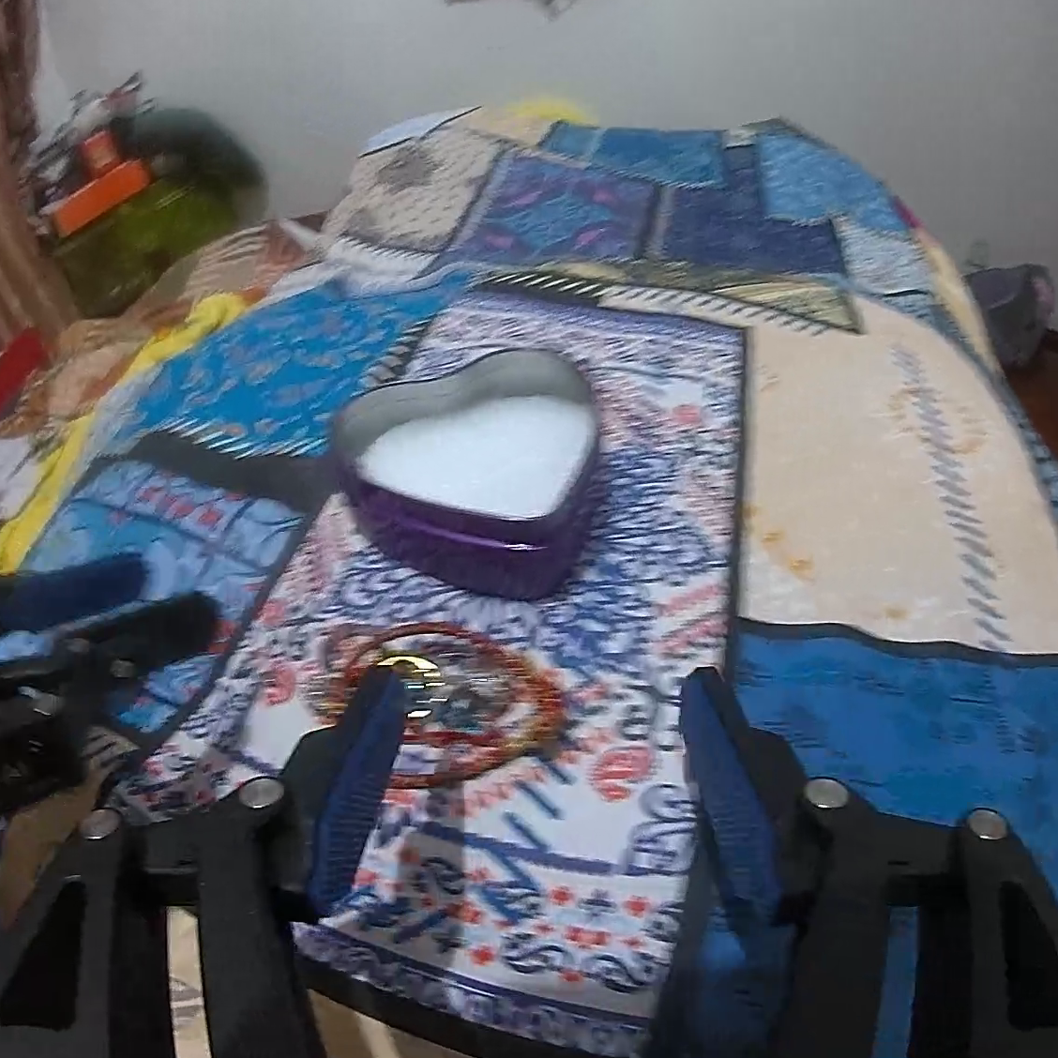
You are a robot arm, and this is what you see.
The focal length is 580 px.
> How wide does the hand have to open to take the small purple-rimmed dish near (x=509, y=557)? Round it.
Roughly 9 cm.
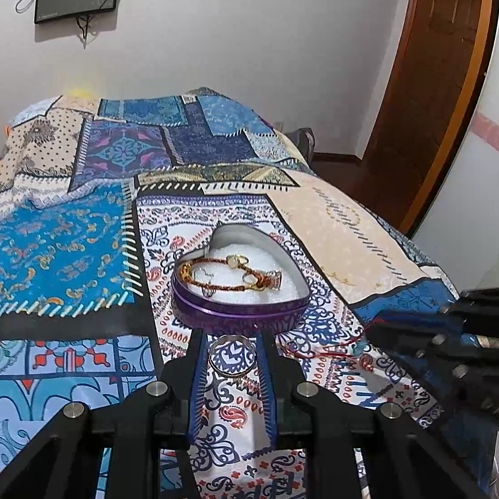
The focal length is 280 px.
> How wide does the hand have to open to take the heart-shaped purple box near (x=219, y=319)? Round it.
Roughly 10 cm.
